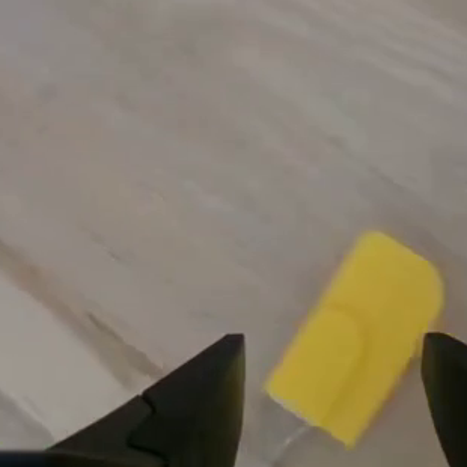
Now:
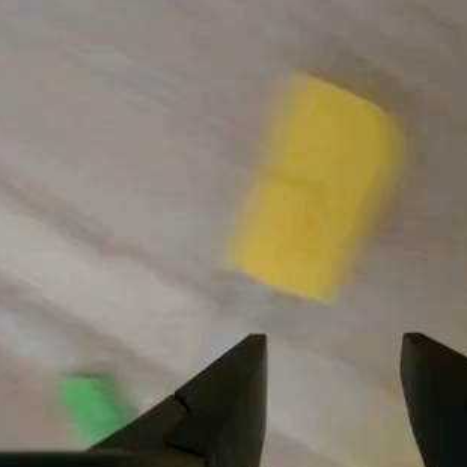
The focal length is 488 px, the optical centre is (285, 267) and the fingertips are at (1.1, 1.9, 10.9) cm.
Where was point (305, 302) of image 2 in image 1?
[335, 441]
